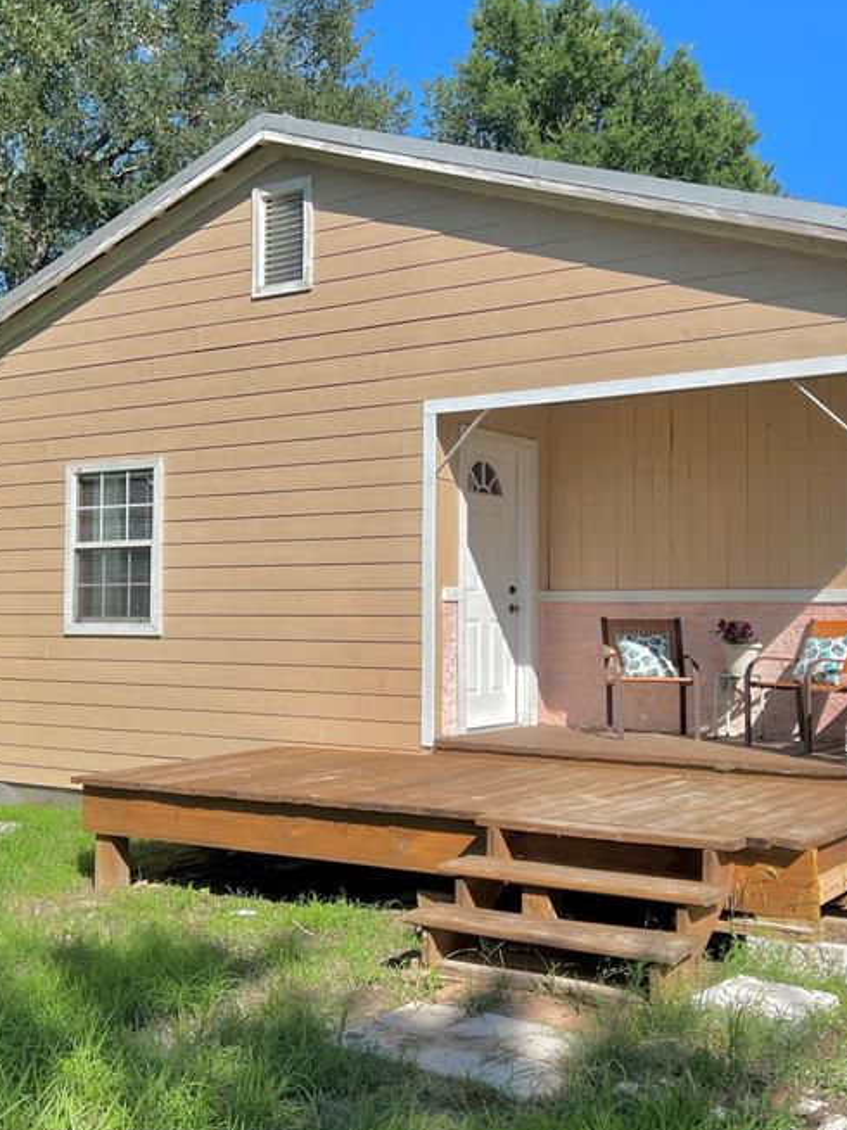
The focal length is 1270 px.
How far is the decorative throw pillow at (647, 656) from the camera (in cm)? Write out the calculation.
Endpoints: (622, 667), (676, 667)
True size: about 34.1 cm
Size in the image = 676 - 622 = 54 px
Depth = focal length * true size / size in the image = 1270 * 34.1 / 54 = 802.0 cm
